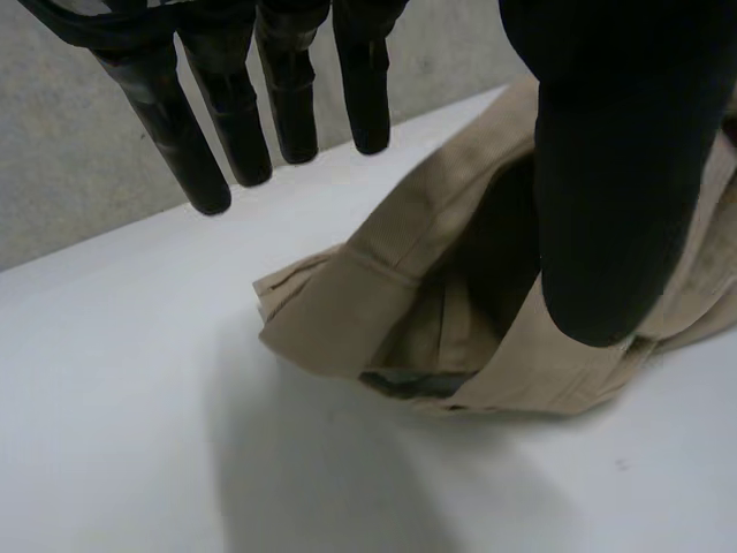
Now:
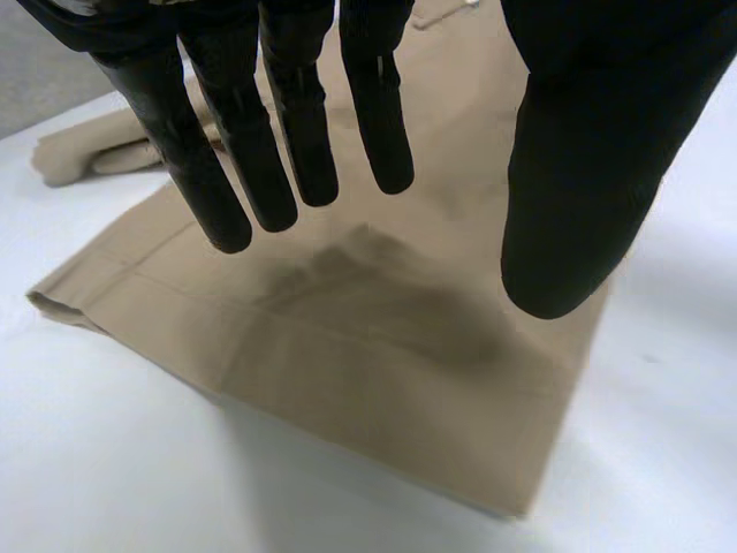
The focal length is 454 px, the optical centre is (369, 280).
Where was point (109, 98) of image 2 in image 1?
[282, 172]
